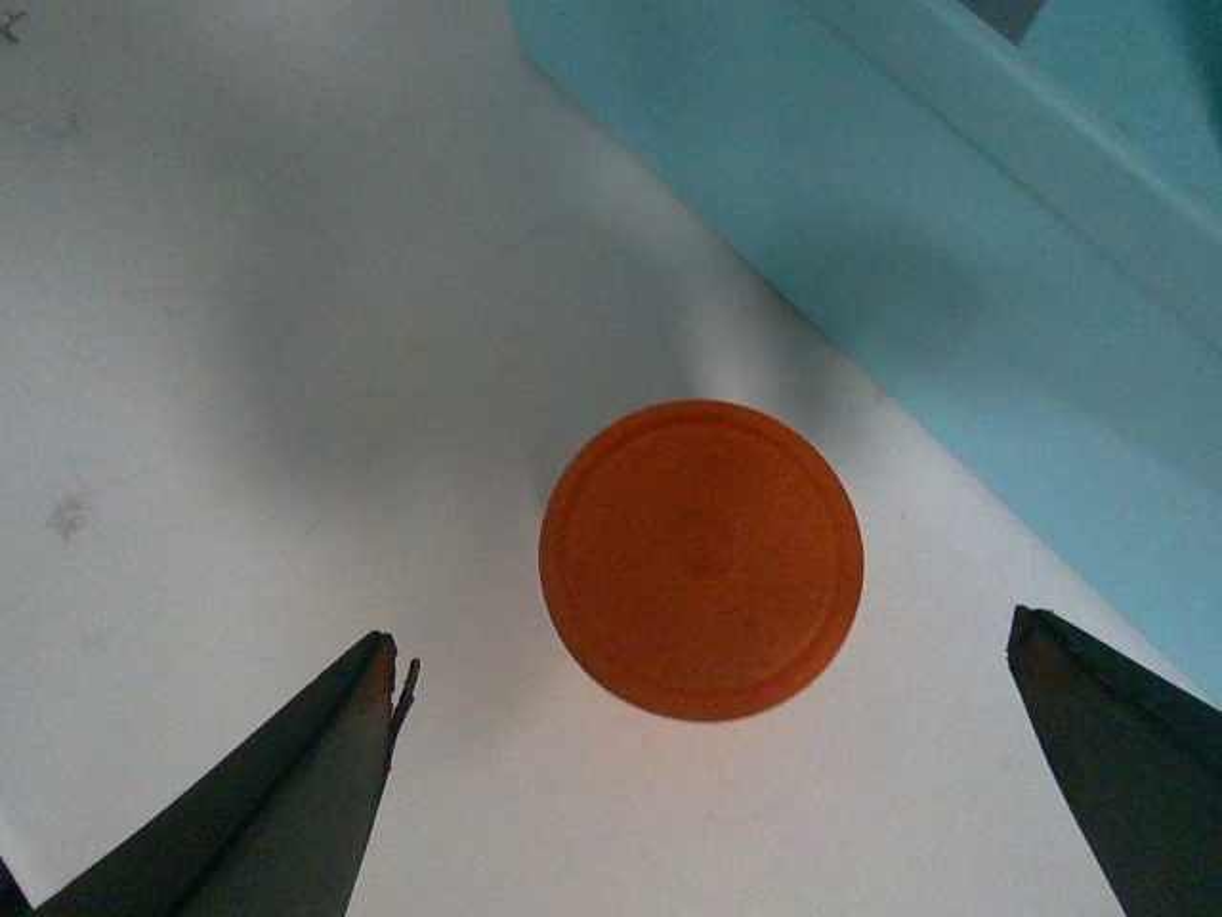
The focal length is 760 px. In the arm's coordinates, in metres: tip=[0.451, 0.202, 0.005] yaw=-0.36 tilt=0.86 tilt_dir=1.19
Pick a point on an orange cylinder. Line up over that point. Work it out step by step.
Orange cylinder: at (701, 558)
Going straight down, the gripper lands at: (668, 641)
Error right in the picture ≈ 0.004 m
Error up in the picture ≈ 0.011 m
Picture right, in the arm's axes = (cos(yaw), sin(yaw)) = (cos(-0.36), sin(-0.36)) = (0.936, -0.352)
Picture up, in the arm's axes = (-sin(yaw), cos(yaw)) = (0.352, 0.936)
Move = error right * picture right + error up * picture up = 0.004 * (0.936, -0.352) + 0.011 * (0.352, 0.936) = (0.008, 0.009) m
New position = tip + move = (0.451, 0.202) + (0.008, 0.009) = (0.459, 0.211) m
Distance to move = sqrt(0.008^2 + 0.009^2) = 0.012 m
Lined up already (within 0.02 m)? 0.012 < 0.02, so yes
